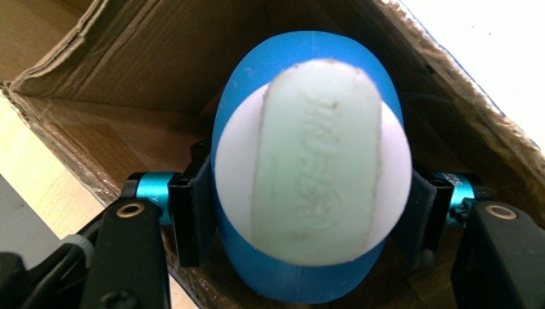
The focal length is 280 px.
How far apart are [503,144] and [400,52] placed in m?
0.037

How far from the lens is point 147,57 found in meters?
0.118

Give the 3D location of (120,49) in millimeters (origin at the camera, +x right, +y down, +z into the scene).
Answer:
(-56, -38, 101)

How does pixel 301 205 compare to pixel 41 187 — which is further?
pixel 41 187

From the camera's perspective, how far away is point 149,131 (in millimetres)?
138

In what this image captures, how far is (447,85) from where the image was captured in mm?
74

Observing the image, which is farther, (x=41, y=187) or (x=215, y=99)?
(x=41, y=187)

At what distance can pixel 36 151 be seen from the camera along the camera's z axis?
0.289 m

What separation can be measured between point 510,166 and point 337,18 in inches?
2.61

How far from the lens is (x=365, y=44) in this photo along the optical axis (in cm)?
8.0

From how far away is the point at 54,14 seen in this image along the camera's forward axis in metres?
0.149

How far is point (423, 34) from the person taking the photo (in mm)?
70

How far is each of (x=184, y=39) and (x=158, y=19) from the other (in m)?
0.025

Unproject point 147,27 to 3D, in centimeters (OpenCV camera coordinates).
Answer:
(-4.7, -4.7, 10.4)

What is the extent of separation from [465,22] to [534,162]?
20.0cm

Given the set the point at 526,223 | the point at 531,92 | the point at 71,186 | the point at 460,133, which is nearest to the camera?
the point at 526,223

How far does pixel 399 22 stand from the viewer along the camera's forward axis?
0.072 m
